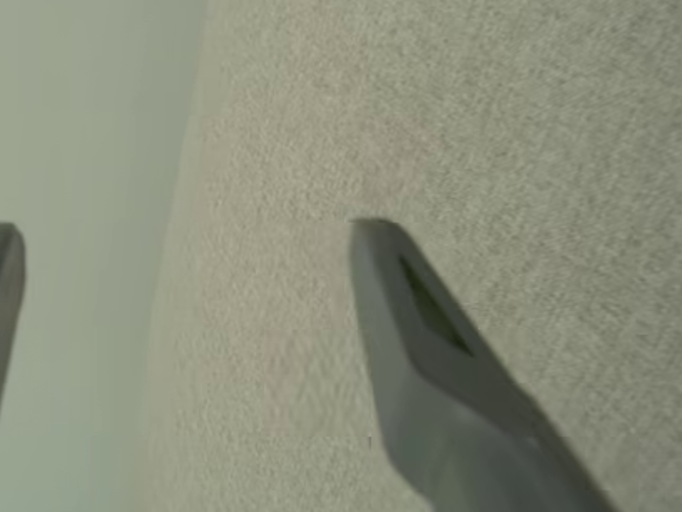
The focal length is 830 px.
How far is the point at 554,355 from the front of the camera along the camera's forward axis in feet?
0.596

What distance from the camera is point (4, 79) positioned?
2.387 ft

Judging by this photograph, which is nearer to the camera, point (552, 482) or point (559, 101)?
point (552, 482)

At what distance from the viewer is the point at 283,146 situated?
297 mm

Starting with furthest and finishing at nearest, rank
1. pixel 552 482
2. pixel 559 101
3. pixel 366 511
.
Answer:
pixel 366 511, pixel 559 101, pixel 552 482

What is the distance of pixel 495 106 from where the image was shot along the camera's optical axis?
19.5 centimetres

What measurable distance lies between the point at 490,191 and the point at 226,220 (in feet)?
0.592

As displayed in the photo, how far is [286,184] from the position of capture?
0.294 meters

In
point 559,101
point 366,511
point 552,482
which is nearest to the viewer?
point 552,482

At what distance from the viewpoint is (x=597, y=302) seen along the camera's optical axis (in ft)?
0.562

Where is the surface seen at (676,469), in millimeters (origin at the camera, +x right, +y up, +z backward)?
(55, -36, -158)

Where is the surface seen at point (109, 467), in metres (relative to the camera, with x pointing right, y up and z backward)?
(-0.296, -0.275, -1.053)

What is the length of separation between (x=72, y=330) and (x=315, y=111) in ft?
2.371

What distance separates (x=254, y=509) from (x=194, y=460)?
0.082m

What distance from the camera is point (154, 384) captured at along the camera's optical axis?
50.0 centimetres

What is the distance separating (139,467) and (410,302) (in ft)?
1.555

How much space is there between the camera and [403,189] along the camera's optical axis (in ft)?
0.743

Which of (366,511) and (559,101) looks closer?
(559,101)

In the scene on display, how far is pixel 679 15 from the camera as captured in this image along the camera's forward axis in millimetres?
154

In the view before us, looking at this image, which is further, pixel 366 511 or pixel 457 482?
pixel 366 511

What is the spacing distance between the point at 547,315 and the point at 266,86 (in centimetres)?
16.9

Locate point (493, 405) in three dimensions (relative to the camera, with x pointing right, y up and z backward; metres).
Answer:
(0.014, -0.014, -0.084)

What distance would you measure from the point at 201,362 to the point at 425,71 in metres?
0.218
